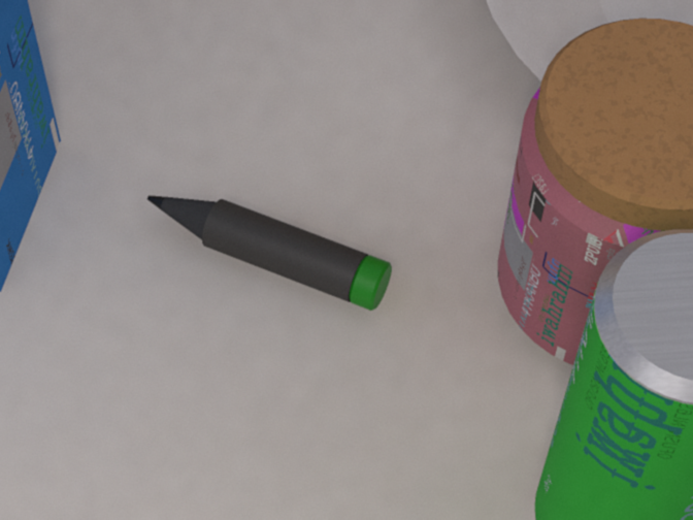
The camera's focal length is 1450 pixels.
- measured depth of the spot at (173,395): 19.9 in
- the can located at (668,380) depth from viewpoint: 14.1 in
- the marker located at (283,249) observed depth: 20.4 in
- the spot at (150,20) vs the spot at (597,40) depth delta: 5.5 in
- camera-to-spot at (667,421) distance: 14.5 in
